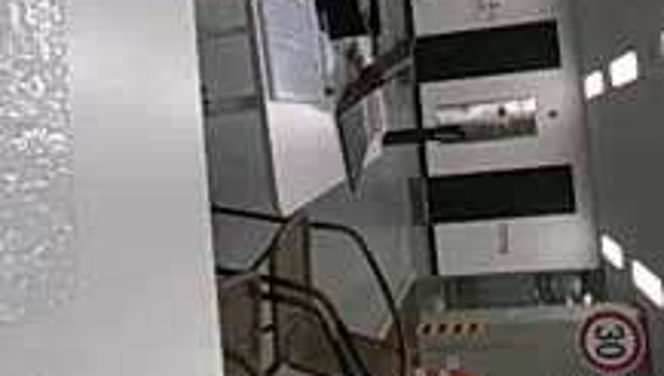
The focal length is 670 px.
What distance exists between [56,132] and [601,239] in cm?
770.9

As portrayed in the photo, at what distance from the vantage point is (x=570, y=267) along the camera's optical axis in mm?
7517

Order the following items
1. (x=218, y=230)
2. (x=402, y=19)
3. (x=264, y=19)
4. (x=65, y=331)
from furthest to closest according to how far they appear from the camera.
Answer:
(x=402, y=19)
(x=218, y=230)
(x=264, y=19)
(x=65, y=331)

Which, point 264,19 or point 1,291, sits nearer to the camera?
point 1,291

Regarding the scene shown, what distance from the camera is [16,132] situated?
0.34 metres

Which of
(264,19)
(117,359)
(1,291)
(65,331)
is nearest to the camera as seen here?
(1,291)

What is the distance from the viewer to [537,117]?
7.43m

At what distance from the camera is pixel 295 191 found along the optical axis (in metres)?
1.25

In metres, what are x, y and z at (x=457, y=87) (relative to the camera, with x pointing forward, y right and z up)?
(7.636, 1.470, 1.187)

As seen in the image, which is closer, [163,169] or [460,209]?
[163,169]

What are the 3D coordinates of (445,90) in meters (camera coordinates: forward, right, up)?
(7.668, 1.331, 1.155)

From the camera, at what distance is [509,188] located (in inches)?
299.33

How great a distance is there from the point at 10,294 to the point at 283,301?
5.022 ft

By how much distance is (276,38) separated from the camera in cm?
118.5

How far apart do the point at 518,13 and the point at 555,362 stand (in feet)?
11.99

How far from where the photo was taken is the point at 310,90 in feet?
4.51

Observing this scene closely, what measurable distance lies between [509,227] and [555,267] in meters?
0.68

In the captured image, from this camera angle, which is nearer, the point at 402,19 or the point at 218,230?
the point at 218,230

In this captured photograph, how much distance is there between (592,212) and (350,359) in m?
6.22

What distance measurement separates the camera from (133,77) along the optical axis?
498 millimetres

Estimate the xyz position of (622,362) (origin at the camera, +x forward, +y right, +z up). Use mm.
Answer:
(4536, 1980, -1180)

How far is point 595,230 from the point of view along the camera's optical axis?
290.24 inches

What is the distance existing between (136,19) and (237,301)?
124.8cm
